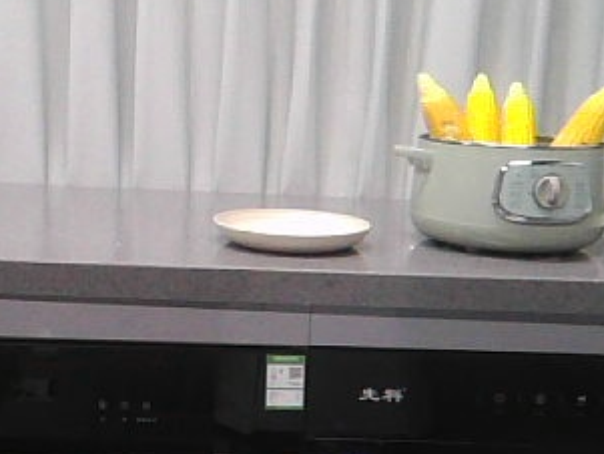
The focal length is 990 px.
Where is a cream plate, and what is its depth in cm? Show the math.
Location: (267, 230)
Opposite edges: (221, 231), (368, 231)
Apparent size = 368 − 221 = 147 px
Real size ≈ 17.2 cm
Distance from the camera = focal length × real size ÷ apparent size = 990 × 17.2 ÷ 147 = 115.8 cm
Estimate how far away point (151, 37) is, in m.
1.594
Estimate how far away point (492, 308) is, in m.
1.087
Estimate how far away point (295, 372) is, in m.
1.105
